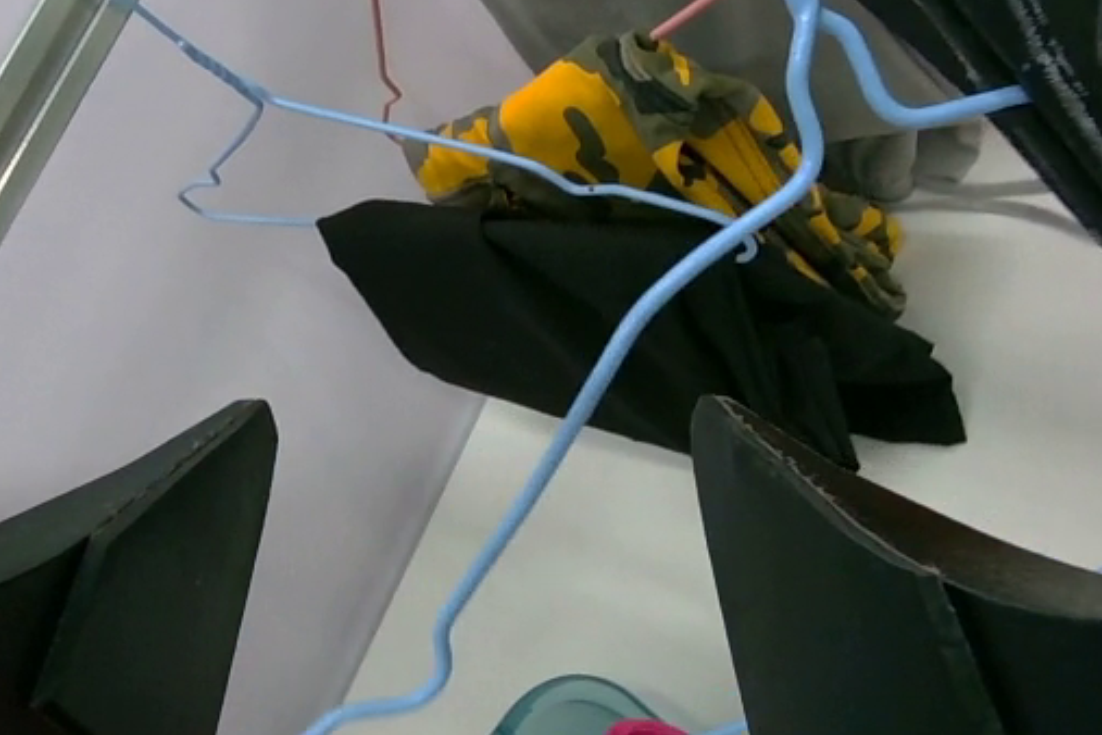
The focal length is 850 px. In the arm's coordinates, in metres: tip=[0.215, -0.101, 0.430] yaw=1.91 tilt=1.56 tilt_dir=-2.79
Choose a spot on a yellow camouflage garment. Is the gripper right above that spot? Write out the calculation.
Yellow camouflage garment: at (637, 127)
Where the gripper would land: right of the picture
Error right in the picture ≈ -0.033 m
Error up in the picture ≈ 0.220 m
Picture right, in the arm's axes = (cos(yaw), sin(yaw)) = (cos(1.91), sin(1.91)) = (-0.333, 0.943)
Picture up, in the arm's axes = (-sin(yaw), cos(yaw)) = (-0.943, -0.333)
Move = error right × picture right + error up × picture up = -0.033 × (-0.333, 0.943) + 0.220 × (-0.943, -0.333) = (-0.196, -0.104) m
Target = tip + move = (0.215, -0.101) + (-0.196, -0.104) = (0.019, -0.205) m
Length of the move = √((-0.196)² + (-0.104)²) = 0.222 m
Lined up (within 0.02 m)? 0.222 ≥ 0.02, so no
